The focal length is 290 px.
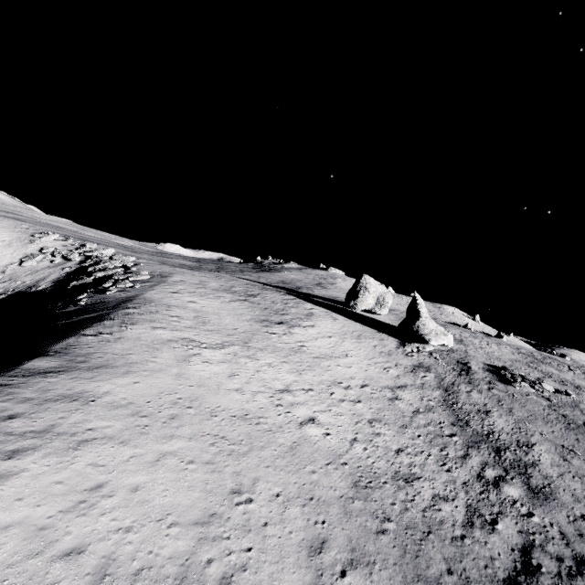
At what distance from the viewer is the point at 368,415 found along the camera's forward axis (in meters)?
21.1

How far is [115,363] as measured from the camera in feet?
54.9

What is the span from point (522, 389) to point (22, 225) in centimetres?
8080

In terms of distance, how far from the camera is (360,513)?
42.2ft

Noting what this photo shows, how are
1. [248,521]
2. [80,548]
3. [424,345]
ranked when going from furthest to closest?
[424,345] → [248,521] → [80,548]

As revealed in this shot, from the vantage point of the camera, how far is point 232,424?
15.6 meters

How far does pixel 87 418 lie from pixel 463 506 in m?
18.6

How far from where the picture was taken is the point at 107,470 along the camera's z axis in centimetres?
1044

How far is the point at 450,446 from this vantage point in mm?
19891

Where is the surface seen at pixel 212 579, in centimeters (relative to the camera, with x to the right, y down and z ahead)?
(-231, 827, 845)

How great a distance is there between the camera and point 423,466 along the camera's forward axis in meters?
17.4

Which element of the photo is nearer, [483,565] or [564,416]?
[483,565]

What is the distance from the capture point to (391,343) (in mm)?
36250

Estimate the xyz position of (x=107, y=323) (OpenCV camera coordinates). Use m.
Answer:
(-13.56, 2.24, 21.42)

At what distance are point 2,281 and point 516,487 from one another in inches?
2320

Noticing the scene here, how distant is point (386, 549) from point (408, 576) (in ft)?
3.30

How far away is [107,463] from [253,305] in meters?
26.4

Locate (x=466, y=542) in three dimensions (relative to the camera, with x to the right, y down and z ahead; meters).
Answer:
(7.71, 11.07, 12.95)

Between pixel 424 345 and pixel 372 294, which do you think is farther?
pixel 372 294

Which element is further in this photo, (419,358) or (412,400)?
(419,358)

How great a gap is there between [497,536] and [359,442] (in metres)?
7.28

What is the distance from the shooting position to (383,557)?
11094 millimetres

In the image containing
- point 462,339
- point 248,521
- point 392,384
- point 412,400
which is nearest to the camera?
point 248,521
